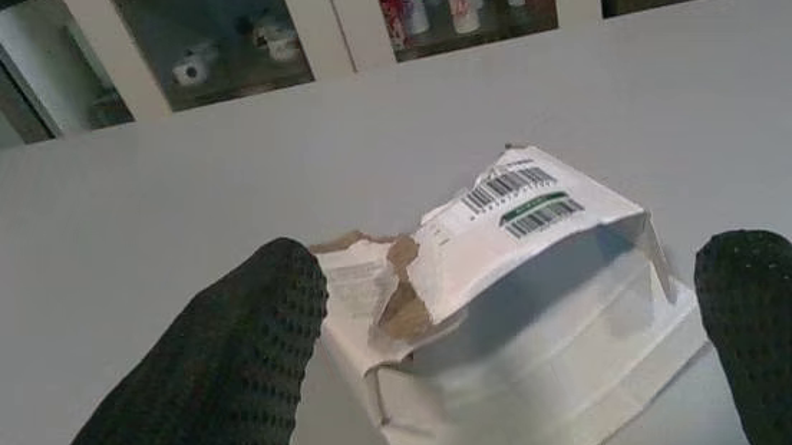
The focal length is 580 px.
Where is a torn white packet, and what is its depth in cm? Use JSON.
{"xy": [508, 309], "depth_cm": 17.4}
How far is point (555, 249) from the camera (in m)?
0.177
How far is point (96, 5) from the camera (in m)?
0.779
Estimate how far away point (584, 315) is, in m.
0.173
